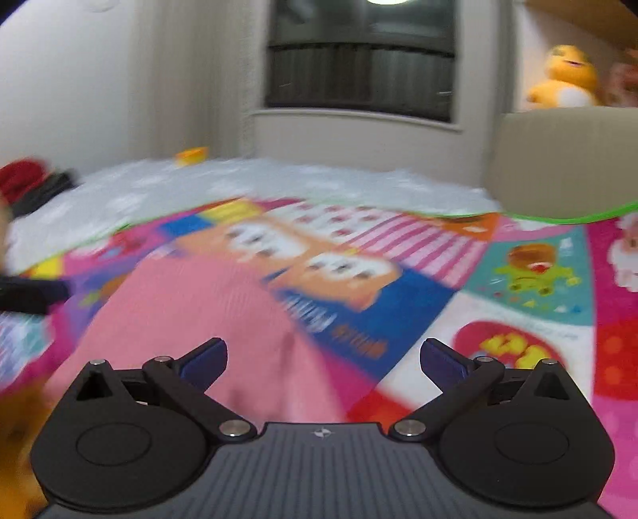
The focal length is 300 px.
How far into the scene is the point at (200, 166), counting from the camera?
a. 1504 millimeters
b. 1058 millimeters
b
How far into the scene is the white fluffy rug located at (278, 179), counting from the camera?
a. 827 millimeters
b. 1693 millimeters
a
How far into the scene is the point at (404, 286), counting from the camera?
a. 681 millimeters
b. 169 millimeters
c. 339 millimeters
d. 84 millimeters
c
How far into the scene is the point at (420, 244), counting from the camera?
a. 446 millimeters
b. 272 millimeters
a
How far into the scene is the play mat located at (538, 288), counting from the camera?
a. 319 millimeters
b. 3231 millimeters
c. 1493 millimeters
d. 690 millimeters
a
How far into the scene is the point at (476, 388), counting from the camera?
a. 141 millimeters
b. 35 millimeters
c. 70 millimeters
c
